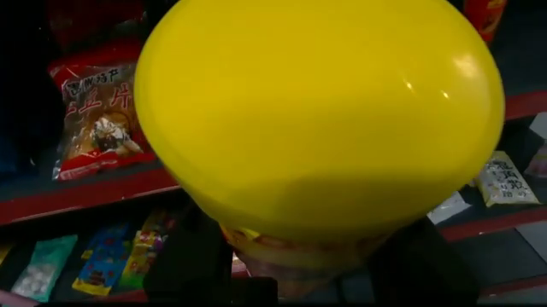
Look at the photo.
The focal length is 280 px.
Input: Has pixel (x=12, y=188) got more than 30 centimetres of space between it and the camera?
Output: Yes
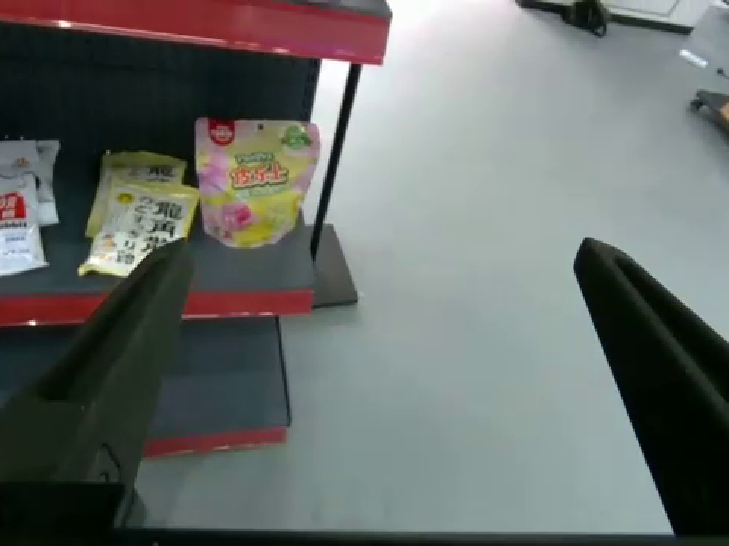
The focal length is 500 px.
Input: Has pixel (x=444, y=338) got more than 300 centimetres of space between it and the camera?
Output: No
